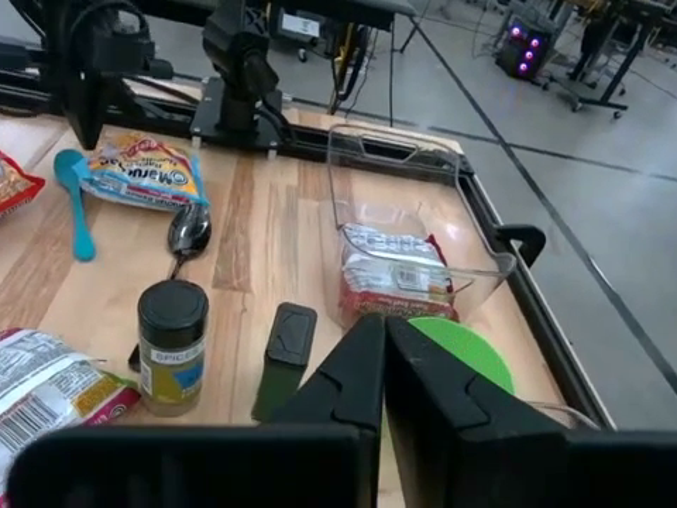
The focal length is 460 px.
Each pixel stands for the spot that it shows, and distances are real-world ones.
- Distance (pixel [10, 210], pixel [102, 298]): 5.4 inches.
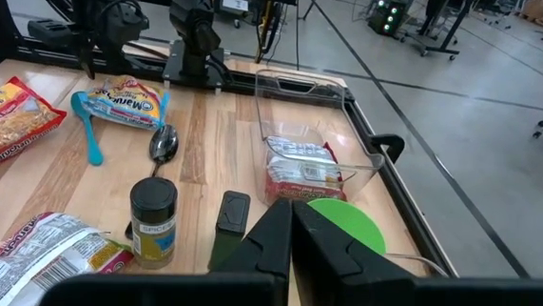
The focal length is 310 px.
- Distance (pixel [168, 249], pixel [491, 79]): 209.2 inches.
